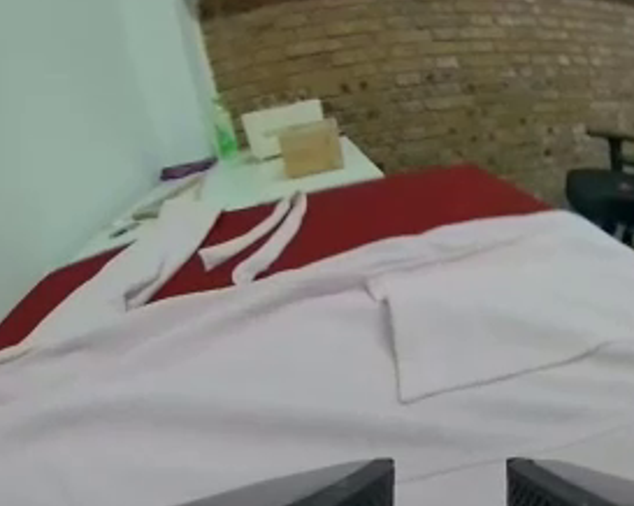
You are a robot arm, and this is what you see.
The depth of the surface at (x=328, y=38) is 133.5 cm.
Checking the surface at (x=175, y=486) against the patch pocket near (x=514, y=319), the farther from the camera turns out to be the patch pocket near (x=514, y=319).
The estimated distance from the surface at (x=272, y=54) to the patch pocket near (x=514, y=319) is 145.9 cm.
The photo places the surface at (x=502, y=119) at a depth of 142.9 cm.
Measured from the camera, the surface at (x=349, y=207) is 47.3 cm away.
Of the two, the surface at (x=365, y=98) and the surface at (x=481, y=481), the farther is the surface at (x=365, y=98).
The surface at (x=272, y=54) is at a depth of 136.2 cm.
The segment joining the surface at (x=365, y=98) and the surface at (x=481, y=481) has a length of 150.8 cm.
